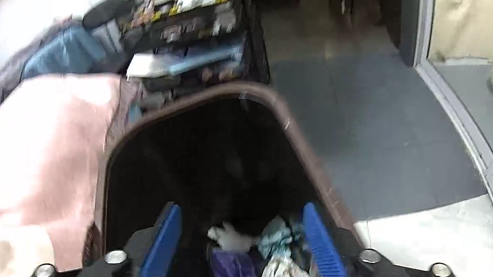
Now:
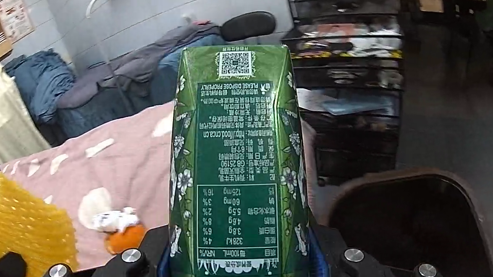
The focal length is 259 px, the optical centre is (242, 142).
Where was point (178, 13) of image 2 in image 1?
[46, 14]
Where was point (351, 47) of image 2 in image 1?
[179, 3]
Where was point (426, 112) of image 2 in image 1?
[306, 59]
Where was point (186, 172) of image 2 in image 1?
moved
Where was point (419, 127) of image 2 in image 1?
[298, 74]
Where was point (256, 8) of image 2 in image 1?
out of view
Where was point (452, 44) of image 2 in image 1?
out of view
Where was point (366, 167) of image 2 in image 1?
hidden
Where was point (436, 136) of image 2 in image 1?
[317, 79]
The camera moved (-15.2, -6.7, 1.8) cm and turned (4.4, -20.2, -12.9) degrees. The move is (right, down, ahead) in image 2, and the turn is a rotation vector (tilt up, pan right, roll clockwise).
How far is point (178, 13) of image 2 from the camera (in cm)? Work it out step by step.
Match in image 1: (46, 14)
Lens distortion: too large to triangulate
Estimated depth ≈ 147.9 cm
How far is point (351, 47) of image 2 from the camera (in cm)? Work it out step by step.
Match in image 1: (179, 3)
Lens distortion: too large to triangulate
Estimated depth ≈ 58.0 cm
